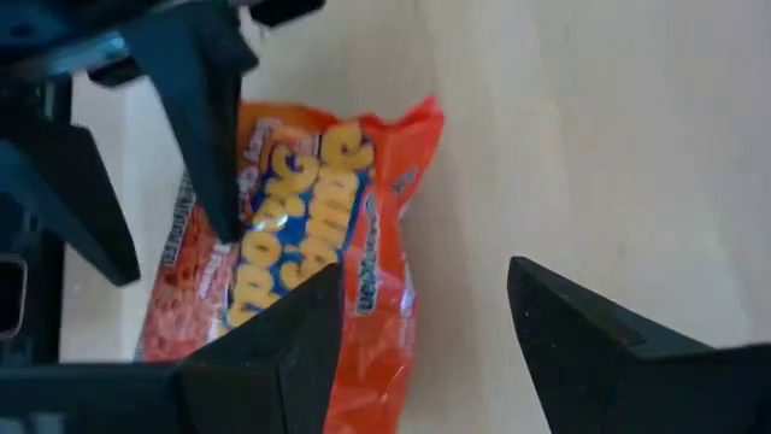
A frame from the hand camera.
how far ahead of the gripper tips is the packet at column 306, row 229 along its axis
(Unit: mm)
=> 29
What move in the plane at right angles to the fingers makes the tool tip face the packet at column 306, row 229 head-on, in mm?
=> left: 37, then up: 4
